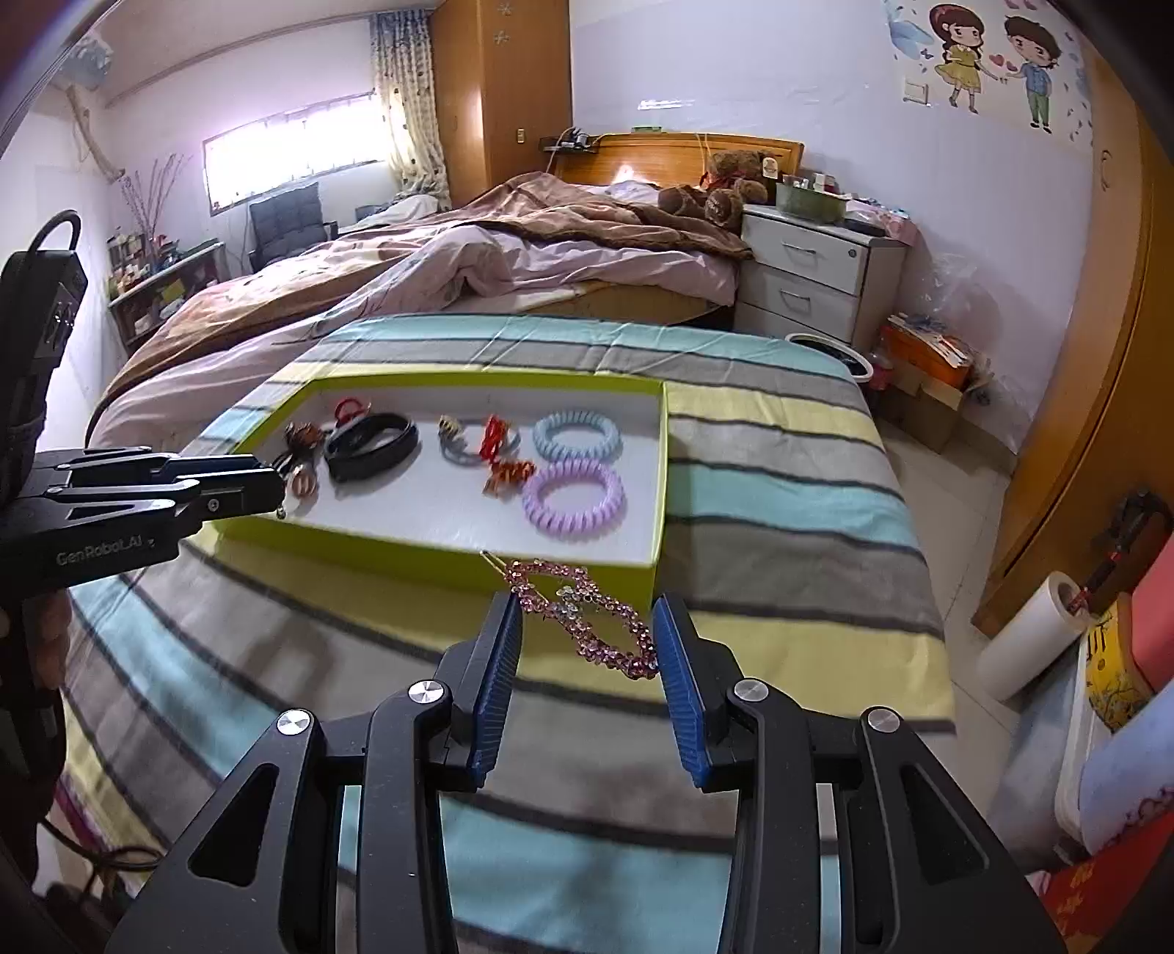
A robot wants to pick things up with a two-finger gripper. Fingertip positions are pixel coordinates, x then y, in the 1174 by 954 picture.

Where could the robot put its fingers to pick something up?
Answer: [[332, 494], [415, 418]]

